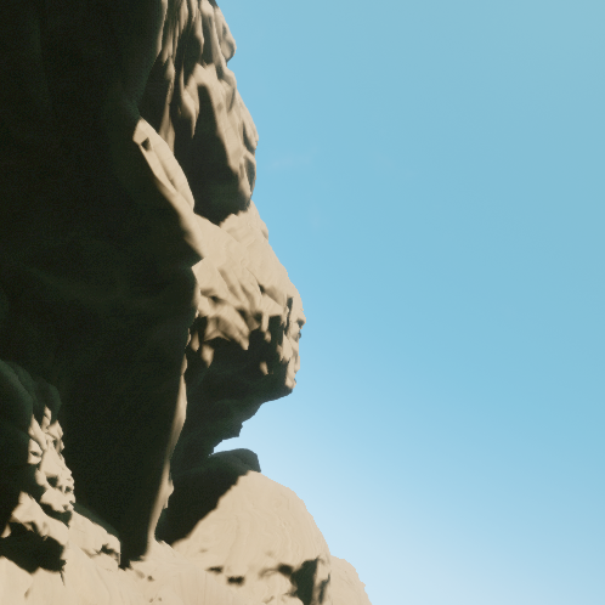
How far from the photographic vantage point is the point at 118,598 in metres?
16.2

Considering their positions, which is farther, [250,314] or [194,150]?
[194,150]

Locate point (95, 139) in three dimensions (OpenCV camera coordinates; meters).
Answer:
(-9.73, -7.69, 19.14)

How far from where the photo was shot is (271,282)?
43.3m

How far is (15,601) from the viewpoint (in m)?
11.2

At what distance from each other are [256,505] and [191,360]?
16.8 metres

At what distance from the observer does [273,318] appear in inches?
1705

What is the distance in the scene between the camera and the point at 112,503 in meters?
23.5

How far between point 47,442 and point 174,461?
22198 millimetres

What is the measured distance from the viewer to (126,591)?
669 inches

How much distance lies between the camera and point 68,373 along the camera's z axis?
20928 mm

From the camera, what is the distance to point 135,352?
24362 mm

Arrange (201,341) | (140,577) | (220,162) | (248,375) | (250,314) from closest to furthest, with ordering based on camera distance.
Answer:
(140,577), (201,341), (250,314), (248,375), (220,162)

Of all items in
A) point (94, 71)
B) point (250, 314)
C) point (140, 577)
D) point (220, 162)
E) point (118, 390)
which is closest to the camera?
point (94, 71)

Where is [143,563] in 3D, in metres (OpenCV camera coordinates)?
(-8.73, 14.43, 21.94)

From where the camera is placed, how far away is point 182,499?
34037 mm

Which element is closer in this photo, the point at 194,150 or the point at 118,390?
the point at 118,390

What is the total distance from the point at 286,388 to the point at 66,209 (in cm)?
3808

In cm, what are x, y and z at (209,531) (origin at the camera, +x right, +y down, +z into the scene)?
(-760, 1886, 3230)

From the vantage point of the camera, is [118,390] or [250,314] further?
[250,314]

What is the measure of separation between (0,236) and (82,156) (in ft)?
16.4

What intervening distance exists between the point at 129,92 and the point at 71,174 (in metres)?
8.28

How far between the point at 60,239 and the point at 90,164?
389cm
